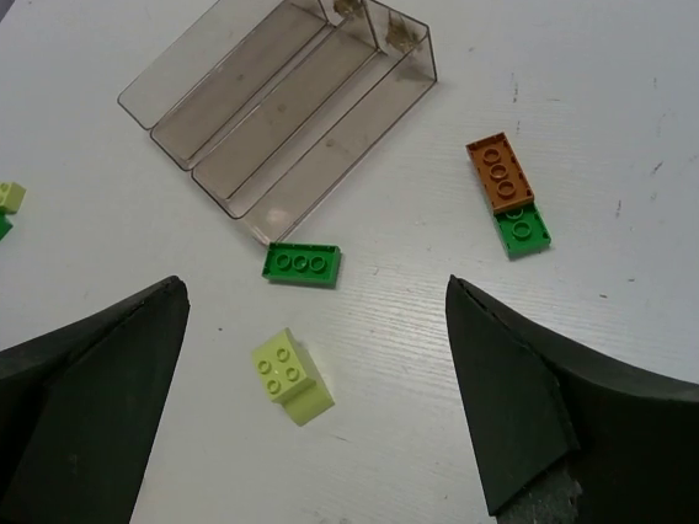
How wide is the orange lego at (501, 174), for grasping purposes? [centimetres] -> It measures about 3.1 cm.
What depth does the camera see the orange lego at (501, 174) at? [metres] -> I'd estimate 0.376 m.
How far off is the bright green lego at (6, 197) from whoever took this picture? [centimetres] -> It's 56.0 cm away.
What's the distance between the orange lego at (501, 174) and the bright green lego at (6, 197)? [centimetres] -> Best guess: 54.7 cm.
